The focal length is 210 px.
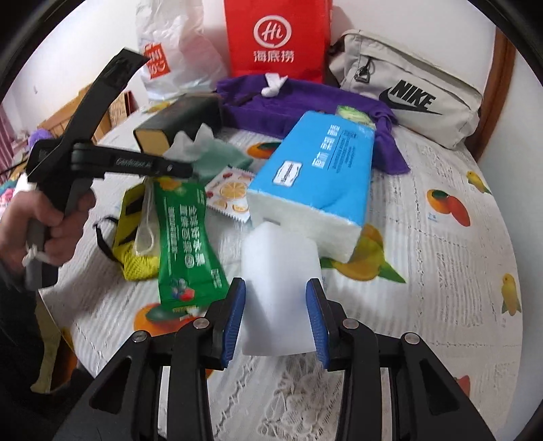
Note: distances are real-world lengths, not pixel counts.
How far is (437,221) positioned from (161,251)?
0.294 m

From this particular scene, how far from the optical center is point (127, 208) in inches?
7.13

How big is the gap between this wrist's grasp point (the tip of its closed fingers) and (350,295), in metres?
0.065

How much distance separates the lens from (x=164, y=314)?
0.475ft

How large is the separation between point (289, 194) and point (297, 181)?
0.047 ft

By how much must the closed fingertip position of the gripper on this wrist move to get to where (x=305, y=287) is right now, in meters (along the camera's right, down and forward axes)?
(0.018, 0.000, 0.001)

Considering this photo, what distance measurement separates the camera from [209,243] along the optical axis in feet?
0.566

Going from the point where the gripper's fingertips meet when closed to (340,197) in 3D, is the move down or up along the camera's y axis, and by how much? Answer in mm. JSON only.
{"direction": "up", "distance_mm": 59}

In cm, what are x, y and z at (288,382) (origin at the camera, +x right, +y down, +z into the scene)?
(0.9, 10.6, 11.8)

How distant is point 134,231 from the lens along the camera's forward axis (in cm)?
17.1

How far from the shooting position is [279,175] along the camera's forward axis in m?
0.151

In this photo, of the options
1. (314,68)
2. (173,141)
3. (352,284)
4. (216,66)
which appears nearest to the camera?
(352,284)

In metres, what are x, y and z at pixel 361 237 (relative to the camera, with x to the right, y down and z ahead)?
(0.081, 0.006, 0.187)

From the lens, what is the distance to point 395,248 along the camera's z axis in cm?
17.9

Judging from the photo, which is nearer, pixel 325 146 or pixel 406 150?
pixel 325 146

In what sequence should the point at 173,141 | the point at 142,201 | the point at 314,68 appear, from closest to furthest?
the point at 142,201 → the point at 173,141 → the point at 314,68

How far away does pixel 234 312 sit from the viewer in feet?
0.289

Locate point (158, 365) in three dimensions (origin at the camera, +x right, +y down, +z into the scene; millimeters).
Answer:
(-48, 55, 62)

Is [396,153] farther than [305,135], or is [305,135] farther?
[396,153]

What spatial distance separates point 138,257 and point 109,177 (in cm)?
21.4

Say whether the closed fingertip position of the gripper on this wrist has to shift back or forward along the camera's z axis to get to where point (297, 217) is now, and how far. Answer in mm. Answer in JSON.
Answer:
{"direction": "forward", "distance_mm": 19}

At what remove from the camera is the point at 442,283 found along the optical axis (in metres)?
0.154

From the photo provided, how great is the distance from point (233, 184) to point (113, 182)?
0.694ft

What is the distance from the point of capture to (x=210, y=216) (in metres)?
0.201

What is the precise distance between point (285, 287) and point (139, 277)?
0.434 ft

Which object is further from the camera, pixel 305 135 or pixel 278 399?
pixel 305 135

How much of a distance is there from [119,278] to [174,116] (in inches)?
8.09
